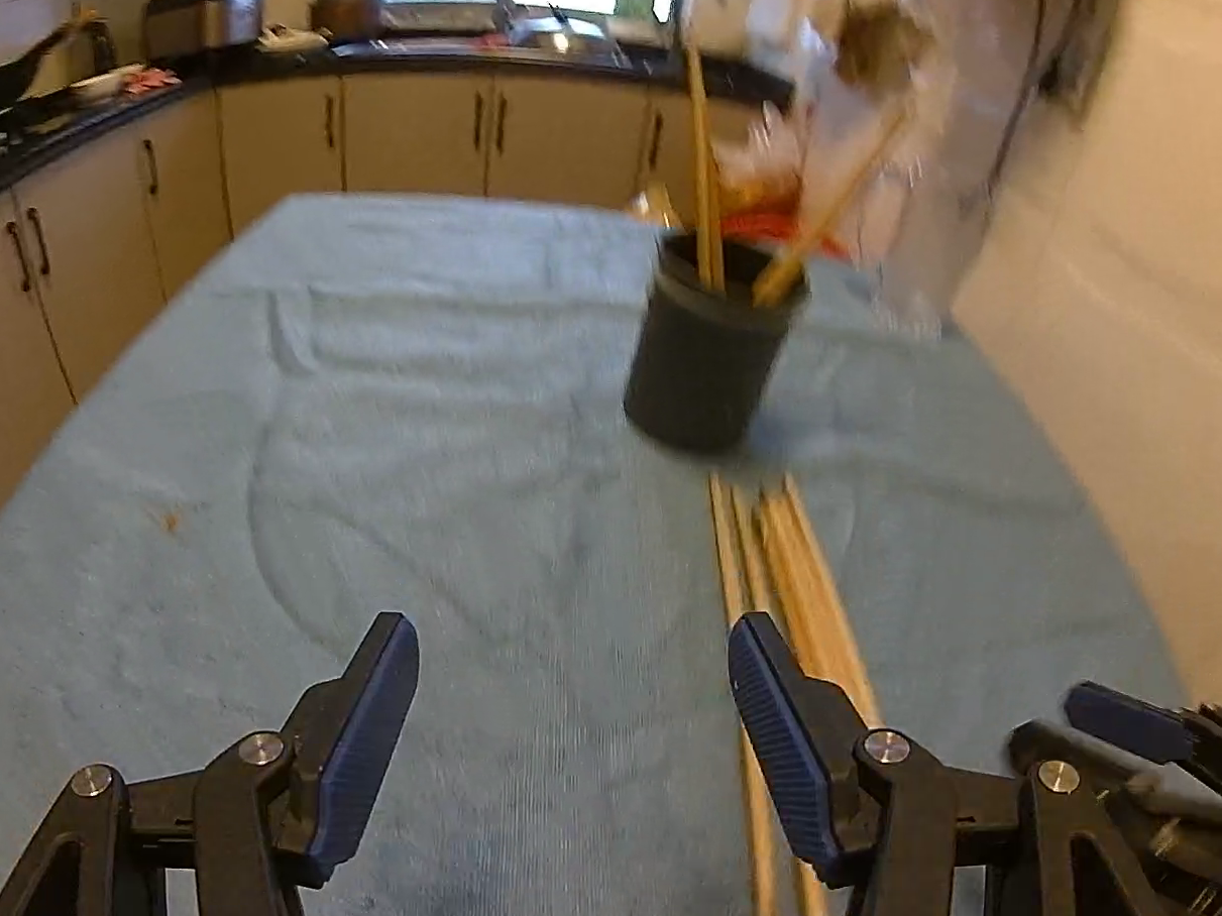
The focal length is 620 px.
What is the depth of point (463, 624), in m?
0.236
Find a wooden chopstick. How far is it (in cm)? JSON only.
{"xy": [761, 581], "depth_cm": 26.8}
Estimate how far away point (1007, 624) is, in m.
0.264
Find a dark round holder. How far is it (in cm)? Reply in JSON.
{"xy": [705, 353], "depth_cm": 29.2}
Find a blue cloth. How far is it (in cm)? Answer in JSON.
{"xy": [374, 413], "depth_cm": 32.3}
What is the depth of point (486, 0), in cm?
159.3
